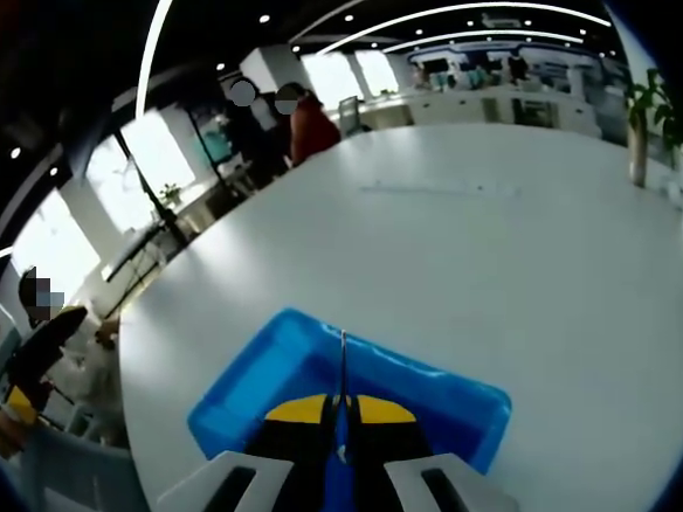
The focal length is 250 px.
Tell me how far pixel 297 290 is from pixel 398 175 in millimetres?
321

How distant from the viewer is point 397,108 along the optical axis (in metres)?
2.55

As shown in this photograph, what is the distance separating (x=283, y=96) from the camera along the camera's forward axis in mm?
1546

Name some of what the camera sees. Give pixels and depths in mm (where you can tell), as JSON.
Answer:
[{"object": "thin tweezers", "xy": [342, 378]}, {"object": "container", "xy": [269, 358], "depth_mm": 170}]

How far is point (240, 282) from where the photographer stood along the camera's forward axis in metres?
0.35

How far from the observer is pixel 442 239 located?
0.899 ft

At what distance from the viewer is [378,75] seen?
4.68m

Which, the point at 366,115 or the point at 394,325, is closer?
the point at 394,325

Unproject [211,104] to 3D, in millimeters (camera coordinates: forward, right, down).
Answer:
(1364, -926, -1112)

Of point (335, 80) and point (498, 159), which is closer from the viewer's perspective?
point (498, 159)

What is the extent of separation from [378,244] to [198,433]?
27.4cm

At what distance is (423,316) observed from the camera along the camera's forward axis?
0.659 ft

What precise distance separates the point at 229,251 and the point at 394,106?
2863 millimetres

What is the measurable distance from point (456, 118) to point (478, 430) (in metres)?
2.54

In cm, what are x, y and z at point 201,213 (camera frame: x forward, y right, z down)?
(256.5, -163.6, -52.7)

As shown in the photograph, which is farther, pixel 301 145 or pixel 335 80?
pixel 335 80

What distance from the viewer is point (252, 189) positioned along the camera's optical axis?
2.27 m

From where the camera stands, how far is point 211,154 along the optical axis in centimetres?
161.0
